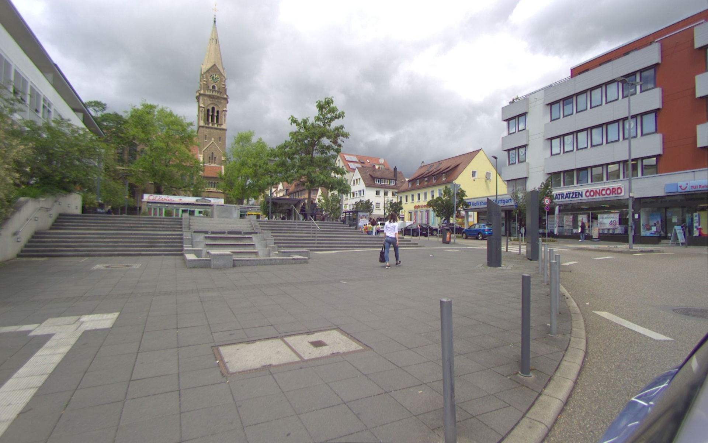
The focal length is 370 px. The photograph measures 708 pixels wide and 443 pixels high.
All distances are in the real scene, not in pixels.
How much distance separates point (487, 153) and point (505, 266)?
169ft

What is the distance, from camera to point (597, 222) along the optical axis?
31.7 metres

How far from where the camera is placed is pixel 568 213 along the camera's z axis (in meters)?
36.4

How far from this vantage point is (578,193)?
32.5 metres

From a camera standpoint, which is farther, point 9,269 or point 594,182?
point 594,182

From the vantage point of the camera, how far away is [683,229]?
25.2m

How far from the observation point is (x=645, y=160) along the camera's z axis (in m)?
30.6

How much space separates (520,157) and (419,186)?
898 inches

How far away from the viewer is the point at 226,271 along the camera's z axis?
10.1 m

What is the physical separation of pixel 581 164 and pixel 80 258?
39.4 metres

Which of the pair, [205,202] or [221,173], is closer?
[205,202]

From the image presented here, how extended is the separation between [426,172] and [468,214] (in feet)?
69.7

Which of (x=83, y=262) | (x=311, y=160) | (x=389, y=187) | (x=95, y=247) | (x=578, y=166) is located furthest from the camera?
(x=389, y=187)

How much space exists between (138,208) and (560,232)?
206ft

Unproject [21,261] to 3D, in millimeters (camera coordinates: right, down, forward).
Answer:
(-10178, 1335, 11358)

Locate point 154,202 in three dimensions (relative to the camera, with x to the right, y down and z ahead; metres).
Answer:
(-30.39, -2.27, 57.08)

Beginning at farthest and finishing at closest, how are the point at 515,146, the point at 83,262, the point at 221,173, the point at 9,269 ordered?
the point at 221,173 > the point at 515,146 > the point at 83,262 > the point at 9,269

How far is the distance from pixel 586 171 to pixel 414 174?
36.1 m

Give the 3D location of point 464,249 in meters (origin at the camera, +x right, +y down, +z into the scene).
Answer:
(5.74, 1.55, 18.33)

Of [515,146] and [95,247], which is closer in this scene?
[95,247]

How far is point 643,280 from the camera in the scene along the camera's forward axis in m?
9.48

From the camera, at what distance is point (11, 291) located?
713cm

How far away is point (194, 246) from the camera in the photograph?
1554 cm
